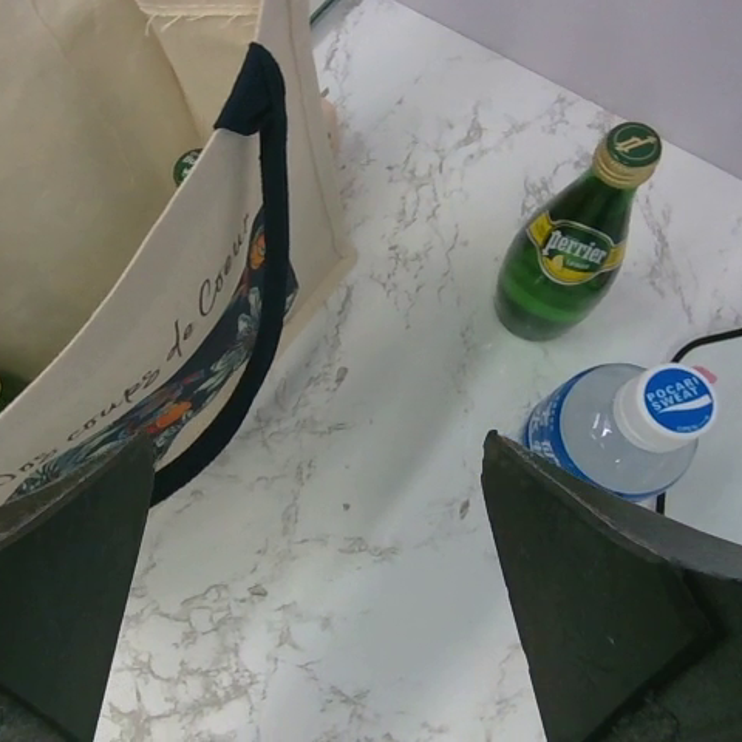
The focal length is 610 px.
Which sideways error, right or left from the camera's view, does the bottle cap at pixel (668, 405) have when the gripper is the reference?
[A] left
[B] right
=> B
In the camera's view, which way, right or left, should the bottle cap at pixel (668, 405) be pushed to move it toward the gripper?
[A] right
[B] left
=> B
